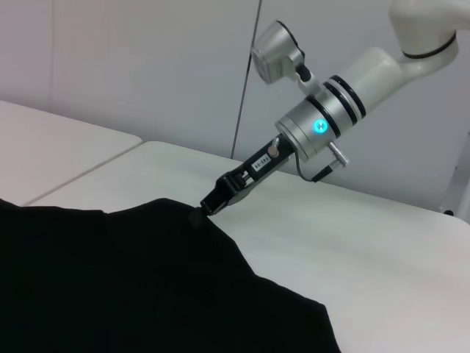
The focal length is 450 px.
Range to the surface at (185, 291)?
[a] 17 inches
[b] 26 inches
[a] 17 inches

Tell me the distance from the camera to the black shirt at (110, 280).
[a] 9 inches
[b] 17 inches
[b] 17 inches

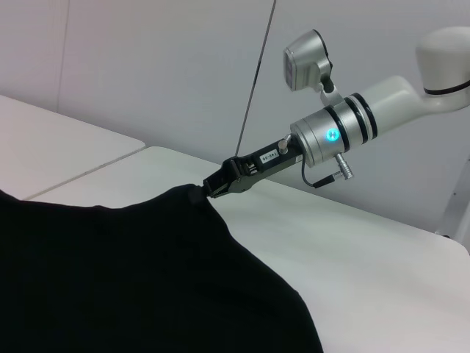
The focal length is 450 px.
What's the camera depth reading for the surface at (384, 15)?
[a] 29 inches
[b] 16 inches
[a] 29 inches

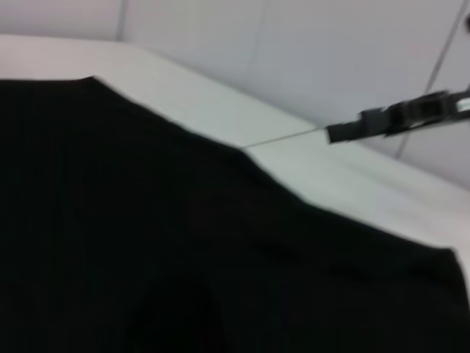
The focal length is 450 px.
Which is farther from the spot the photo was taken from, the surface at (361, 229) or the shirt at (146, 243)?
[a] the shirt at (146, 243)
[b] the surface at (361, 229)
[b] the surface at (361, 229)

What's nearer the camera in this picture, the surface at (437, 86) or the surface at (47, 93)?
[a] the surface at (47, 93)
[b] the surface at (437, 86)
[a] the surface at (47, 93)

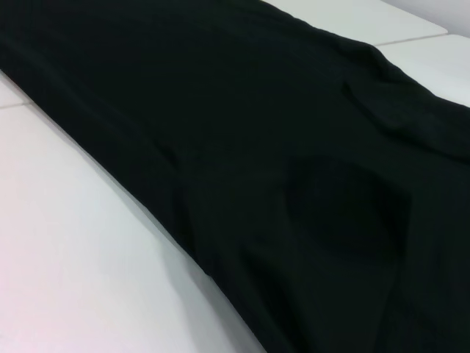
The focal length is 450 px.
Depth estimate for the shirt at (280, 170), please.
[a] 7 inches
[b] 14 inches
[b] 14 inches

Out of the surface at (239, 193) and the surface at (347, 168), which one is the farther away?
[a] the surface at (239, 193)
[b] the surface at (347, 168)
[b] the surface at (347, 168)

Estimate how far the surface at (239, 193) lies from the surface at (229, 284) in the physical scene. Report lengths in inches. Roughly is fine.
3 inches.

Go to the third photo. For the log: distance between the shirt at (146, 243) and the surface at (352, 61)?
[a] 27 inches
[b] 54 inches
[a] 27 inches

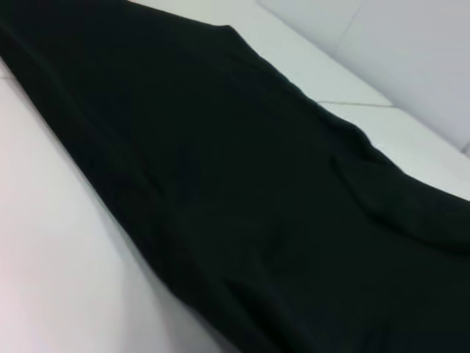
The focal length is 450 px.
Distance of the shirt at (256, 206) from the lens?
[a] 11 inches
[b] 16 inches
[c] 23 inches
[b] 16 inches

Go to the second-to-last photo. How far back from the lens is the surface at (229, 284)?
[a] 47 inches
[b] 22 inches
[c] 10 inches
[c] 10 inches

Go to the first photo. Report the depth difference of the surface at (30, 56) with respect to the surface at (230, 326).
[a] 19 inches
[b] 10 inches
[a] 19 inches

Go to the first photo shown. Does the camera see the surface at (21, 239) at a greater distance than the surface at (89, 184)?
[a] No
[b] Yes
[a] No

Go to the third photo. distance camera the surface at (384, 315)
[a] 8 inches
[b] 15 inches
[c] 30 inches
[b] 15 inches

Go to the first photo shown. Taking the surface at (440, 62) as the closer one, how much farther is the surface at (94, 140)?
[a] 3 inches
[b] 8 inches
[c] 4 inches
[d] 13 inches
[d] 13 inches

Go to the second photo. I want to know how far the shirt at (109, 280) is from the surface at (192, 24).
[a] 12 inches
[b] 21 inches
[b] 21 inches

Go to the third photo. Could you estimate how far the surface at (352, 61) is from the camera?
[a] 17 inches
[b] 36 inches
[b] 36 inches

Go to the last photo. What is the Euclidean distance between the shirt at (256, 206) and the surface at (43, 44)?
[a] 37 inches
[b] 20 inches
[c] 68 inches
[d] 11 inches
[d] 11 inches

